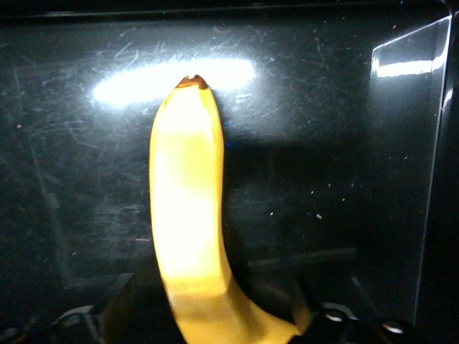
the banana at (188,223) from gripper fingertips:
5 centimeters
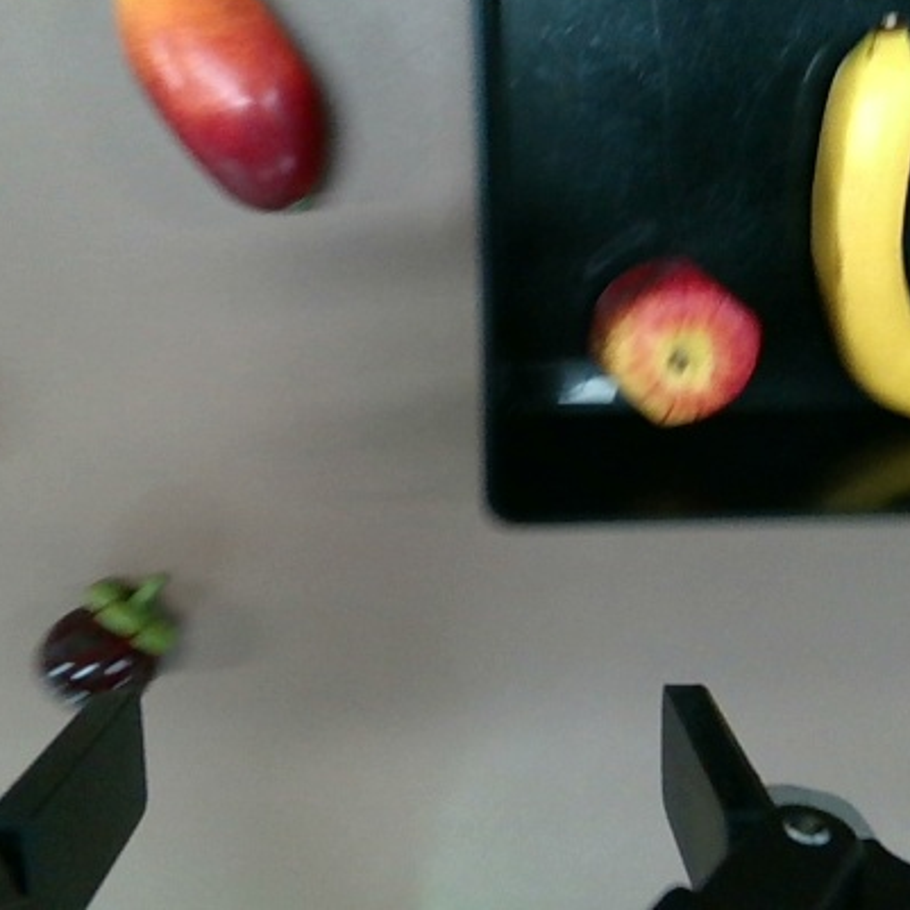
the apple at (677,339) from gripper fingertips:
25 centimeters
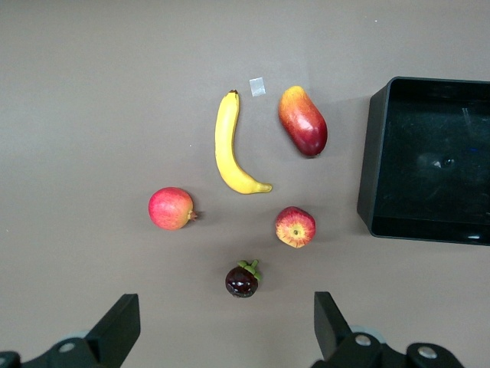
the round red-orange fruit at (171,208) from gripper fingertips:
37 centimeters
